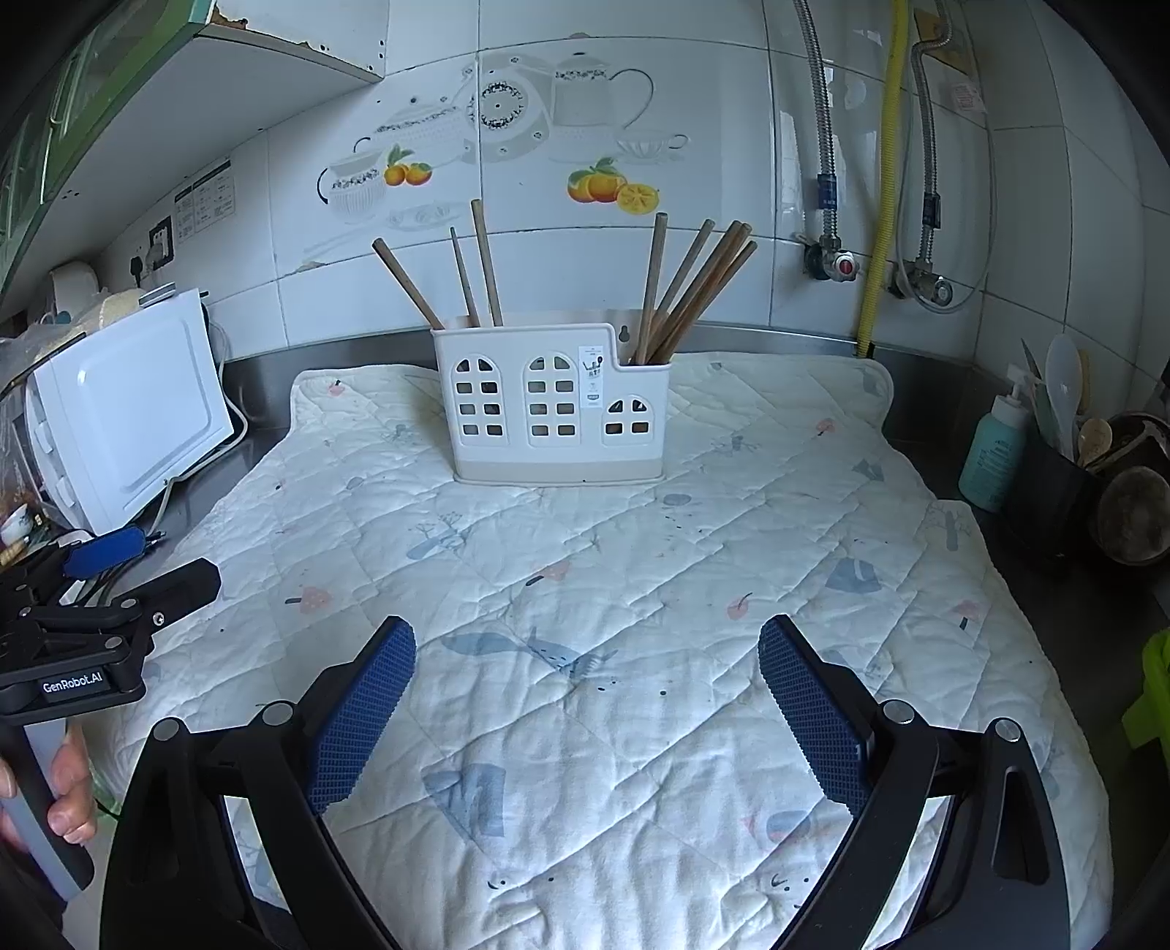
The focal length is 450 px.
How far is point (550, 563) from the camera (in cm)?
31.0
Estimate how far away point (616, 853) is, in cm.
14.6
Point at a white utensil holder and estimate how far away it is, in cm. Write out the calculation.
Pixel: (542, 400)
Opposite edges: (444, 402), (667, 395)
Size in pixels = √((667 − 444)² + (402 − 395)²) = 223 px
Actual size ≈ 18.7 cm
Depth = focal length × actual size / size in pixels = 450 × 18.7 / 223 = 37.7 cm
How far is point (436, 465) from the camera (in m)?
0.433
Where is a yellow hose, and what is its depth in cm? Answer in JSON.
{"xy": [863, 331], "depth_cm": 43.6}
